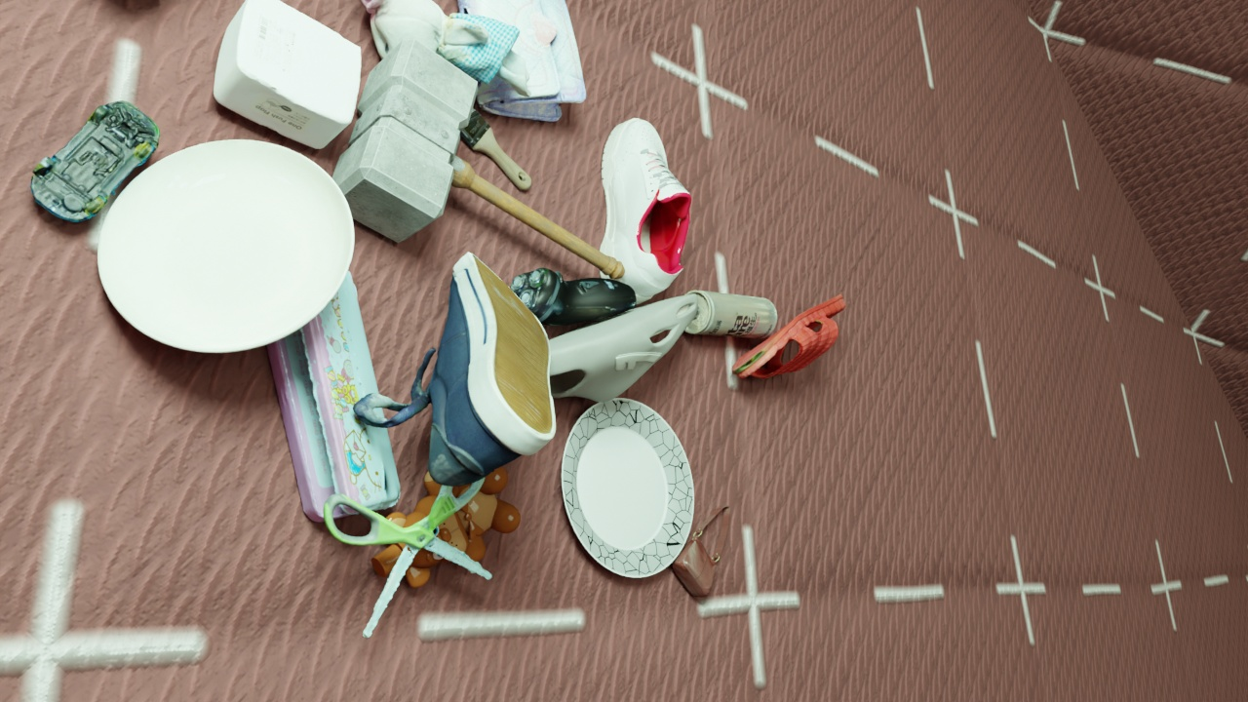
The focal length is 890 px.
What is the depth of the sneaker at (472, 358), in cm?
77.4
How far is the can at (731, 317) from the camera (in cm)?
111.5
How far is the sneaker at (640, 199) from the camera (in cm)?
103.4
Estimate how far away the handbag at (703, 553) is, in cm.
101.2
